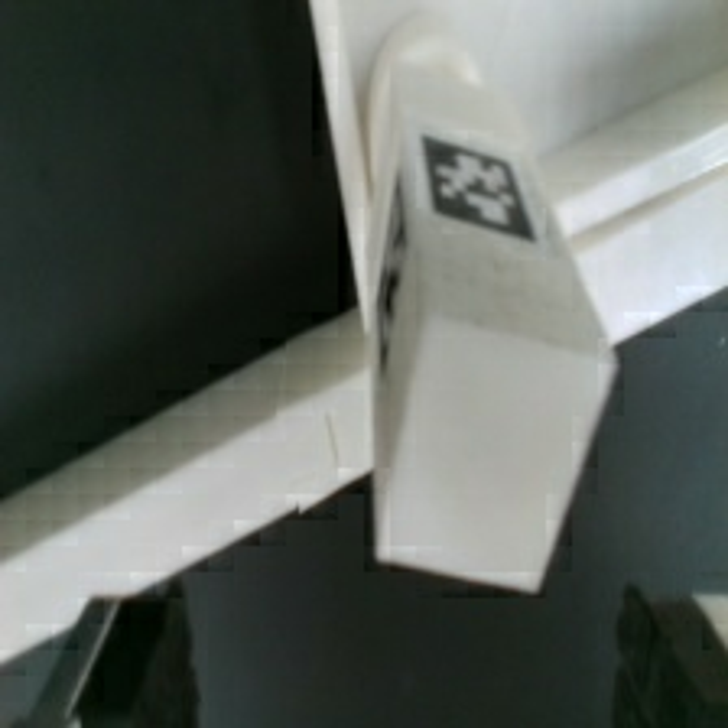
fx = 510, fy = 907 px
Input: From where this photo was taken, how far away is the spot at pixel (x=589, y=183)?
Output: Estimated at 14.9 cm.
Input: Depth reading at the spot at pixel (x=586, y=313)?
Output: Looks like 9.0 cm.
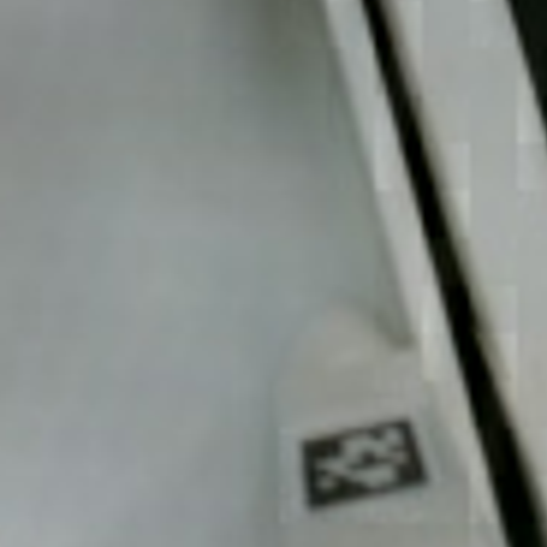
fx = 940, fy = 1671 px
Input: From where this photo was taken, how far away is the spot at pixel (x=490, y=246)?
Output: Estimated at 18.8 cm.
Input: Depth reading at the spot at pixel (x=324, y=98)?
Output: Looks like 21.0 cm.
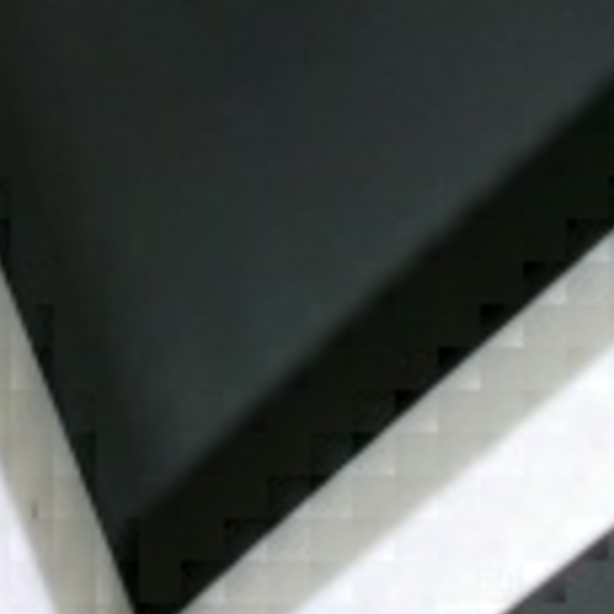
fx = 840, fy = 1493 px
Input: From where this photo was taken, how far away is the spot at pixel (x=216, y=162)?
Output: Estimated at 19.9 cm.
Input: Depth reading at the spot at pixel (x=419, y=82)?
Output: Looks like 19.4 cm.
